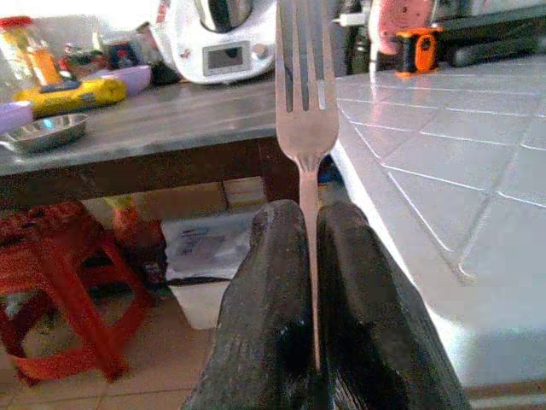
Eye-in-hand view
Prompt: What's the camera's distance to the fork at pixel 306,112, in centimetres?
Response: 12.9 cm

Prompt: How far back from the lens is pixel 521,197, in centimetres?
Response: 26.1 cm

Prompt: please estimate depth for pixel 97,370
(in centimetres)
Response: 105.8 cm

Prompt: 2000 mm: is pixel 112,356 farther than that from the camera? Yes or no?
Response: no

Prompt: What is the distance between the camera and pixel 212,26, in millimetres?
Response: 897 mm

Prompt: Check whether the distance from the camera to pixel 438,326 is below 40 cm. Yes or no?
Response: yes

